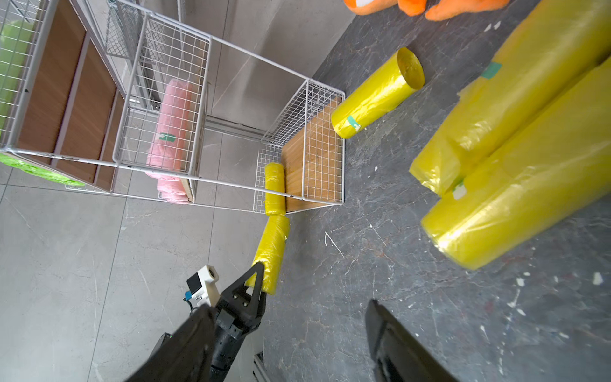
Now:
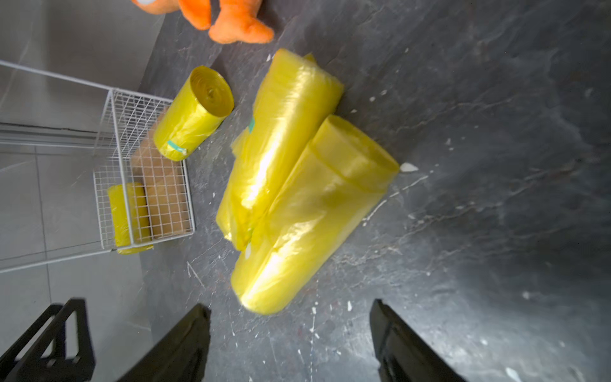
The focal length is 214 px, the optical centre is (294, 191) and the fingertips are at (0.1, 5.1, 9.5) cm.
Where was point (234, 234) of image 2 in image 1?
[443, 177]
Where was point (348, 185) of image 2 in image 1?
out of view
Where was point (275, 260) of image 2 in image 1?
[511, 194]
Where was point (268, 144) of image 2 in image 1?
[519, 82]
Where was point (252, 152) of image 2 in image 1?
[489, 95]
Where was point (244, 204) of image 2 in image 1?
[464, 146]
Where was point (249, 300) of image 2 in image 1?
[450, 241]
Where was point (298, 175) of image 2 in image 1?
[576, 98]
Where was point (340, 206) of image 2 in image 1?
out of view
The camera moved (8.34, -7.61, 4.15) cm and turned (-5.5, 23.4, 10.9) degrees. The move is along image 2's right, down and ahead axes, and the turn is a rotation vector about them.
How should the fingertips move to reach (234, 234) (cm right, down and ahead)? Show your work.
Same point in image 1: (443, 177)
Lens distortion: small
Without the rotation = (443, 177) rotated by (5.5, -23.4, -10.9) degrees = (333, 144)
Parallax in x = 333 − 234 = 99 px
Pixels from centre = 333 − 294 = 39 px
Depth = (focal length × move right − pixels from centre × move ahead) / parallax = (214 × 8.34 − 39 × 4.15) / 99 = (1784.76 − 161.85) / 99 = 1622.91 / 99 = 16.4 cm
Right of the camera ≈ -4.6 cm
Down from the camera ≈ 3.1 cm
From the fingertips = (right, down, depth) − fingertips = (-4.6, 3.1, 16.4) − (0.1, 5.1, 9.5) = (-4.7, -2.0, 6.9) cm
Would closing now pinch that exact spot? no
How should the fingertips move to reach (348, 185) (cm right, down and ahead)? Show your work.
Same point in image 1: out of view, so can't triangulate
Estimated depth ≈ 10.5 cm
Right of the camera = (x − centre x) × depth / focal length = (348 − 294) × 10.5 / 214 = 2.6 cm
Down from the camera = (y − centre y) × depth / focal length = (185 − 191) × 10.5 / 214 = -0.3 cm
From the fingertips = (right, down, depth) − fingertips = (2.6, -0.3, 10.5) − (0.1, 5.1, 9.5) = (2.5, -5.4, 1.0) cm
Would closing now pinch that exact spot? no
